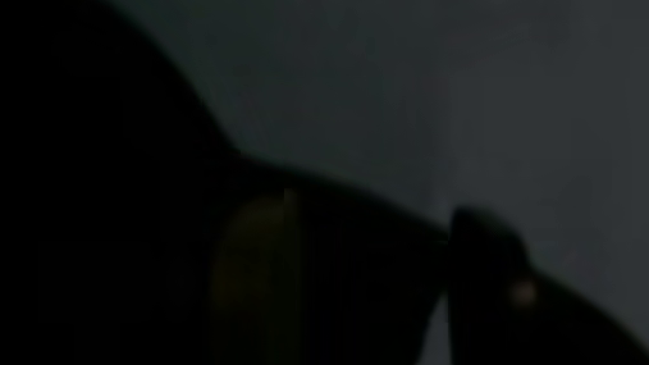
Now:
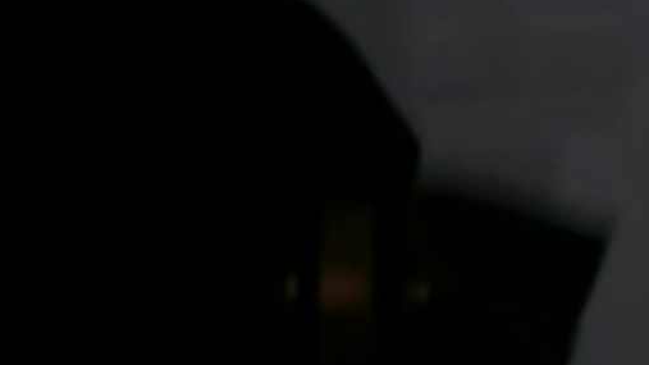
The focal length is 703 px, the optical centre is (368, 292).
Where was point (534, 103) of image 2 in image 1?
[401, 76]
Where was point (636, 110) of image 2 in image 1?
[503, 91]
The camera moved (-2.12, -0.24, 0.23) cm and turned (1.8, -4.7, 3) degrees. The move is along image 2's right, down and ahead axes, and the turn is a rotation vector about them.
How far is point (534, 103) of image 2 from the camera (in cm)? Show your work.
Same point in image 1: (401, 76)
Lens distortion: small
Corrected for the turn = (401, 76) rotated by (-1.8, 4.7, -3) degrees = (448, 96)
Parallax in x = 448 - 534 = -86 px
Pixels from centre = 448 - 368 = 80 px
Depth = (focal length · move right - pixels from centre · move ahead) / parallax = (703 · (-2.12) - 80 · 0.23) / (-86) = (-1490.36 - 18.4) / (-86) = -1508.76 / (-86) = 17.5 cm
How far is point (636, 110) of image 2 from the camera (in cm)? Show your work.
Same point in image 1: (503, 91)
Lens distortion: small
Corrected for the turn = (503, 91) rotated by (-1.8, 4.7, -3) degrees = (552, 103)
Parallax in x = 552 - 636 = -84 px
Pixels from centre = 552 - 368 = 184 px
Depth = (focal length · move right - pixels from centre · move ahead) / parallax = (703 · (-2.12) - 184 · 0.23) / (-84) = (-1490.36 - 42.32) / (-84) = -1532.68 / (-84) = 18.2 cm
